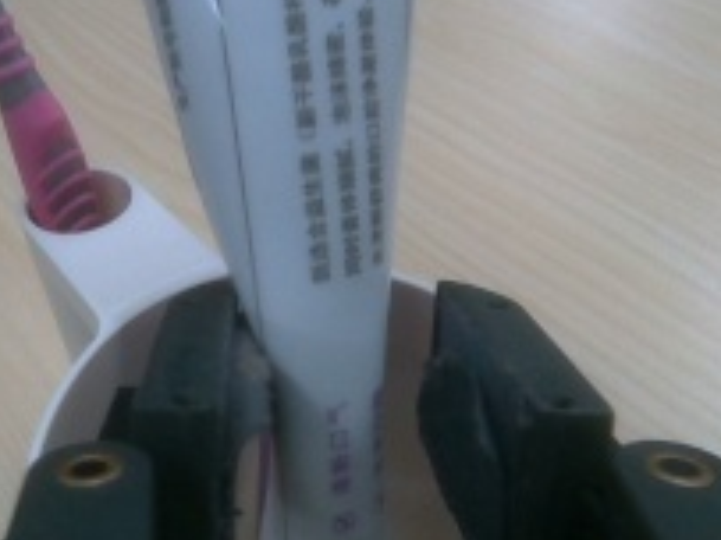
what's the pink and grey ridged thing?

looks like a toothbrush handle

Where along the depth axis is the toothpaste tube at pixel (296, 133), counting from the camera? In cm, please. Tell me briefly.

About 7.7 centimetres from the camera.

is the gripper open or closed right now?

open

I'd like the distance from the camera to point (278, 15). In cm, please. Tell me briefly.

It's roughly 7.2 centimetres from the lens.

Looking at this photo, what's the depth of point (111, 136)? In cm, please. Tell me briefly.

Somewhere near 32.2 centimetres.

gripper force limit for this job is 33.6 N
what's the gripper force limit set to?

the gripper force limit is set to 33.6 N.

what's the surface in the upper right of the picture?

a light wooden tabletop

